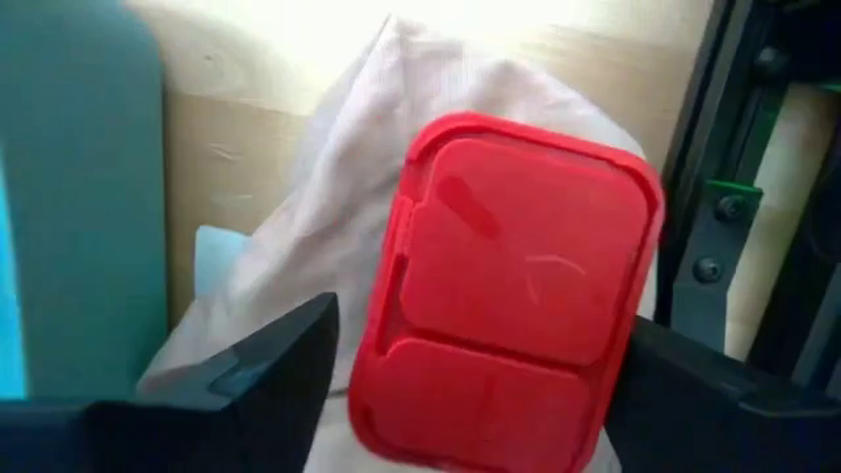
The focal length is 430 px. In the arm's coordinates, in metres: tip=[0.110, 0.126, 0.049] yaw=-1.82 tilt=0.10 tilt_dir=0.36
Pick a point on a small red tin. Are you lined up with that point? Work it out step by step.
Small red tin: pixel (513, 289)
Where the gripper would land: (462, 311)
Error right in the image ≈ 0.008 m
Error up in the image ≈ 0.017 m
Image right, in the arm's axes = (cos(yaw), sin(yaw)) = (cos(-1.82), sin(-1.82)) = (-0.247, -0.969)
Image up, in the arm's axes = (-sin(yaw), cos(yaw)) = (0.969, -0.247)
Move = error right × image right + error up × image up = 0.008 × (-0.247, -0.969) + 0.017 × (0.969, -0.247) = (0.014, -0.012) m
Goal = tip + move = (0.110, 0.126) + (0.014, -0.012) = (0.124, 0.114) m
Distance to move = √(0.014² + (-0.012)²) = 0.018 m
Lined up (within 0.02 m)? 0.018 < 0.02, so yes
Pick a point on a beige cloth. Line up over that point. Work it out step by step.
Beige cloth: pixel (356, 146)
Where the gripper would land: (462, 311)
Error right in the image ≈ -0.036 m
Error up in the image ≈ 0.037 m
Image right, in the arm's axes = (cos(yaw), sin(yaw)) = (cos(-1.82), sin(-1.82)) = (-0.247, -0.969)
Image up, in the arm's axes = (-sin(yaw), cos(yaw)) = (0.969, -0.247)
Move = error right × image right + error up × image up = -0.036 × (-0.247, -0.969) + 0.037 × (0.969, -0.247) = (0.045, 0.026) m
Goal = tip + move = (0.110, 0.126) + (0.045, 0.026) = (0.155, 0.152) m
Distance to move = √(0.045² + 0.026²) = 0.052 m
Lined up already (within 0.02 m)? 0.052 ≥ 0.02, so no
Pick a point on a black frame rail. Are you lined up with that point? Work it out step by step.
Black frame rail: pixel (736, 158)
Where the gripper would land: (462, 311)
Error right in the image ≈ 0.090 m
Error up in the image ≈ 0.035 m
Image right, in the arm's axes = (cos(yaw), sin(yaw)) = (cos(-1.82), sin(-1.82)) = (-0.247, -0.969)
Image up, in the arm's axes = (-sin(yaw), cos(yaw)) = (0.969, -0.247)
Move = error right × image right + error up × image up = 0.090 × (-0.247, -0.969) + 0.035 × (0.969, -0.247) = (0.012, -0.096) m
Goal = tip + move = (0.110, 0.126) + (0.012, -0.096) = (0.122, 0.030) m
Distance to move = √(0.012² + (-0.096)²) = 0.097 m
Lined up (within 0.02 m)? 0.097 ≥ 0.02, so no
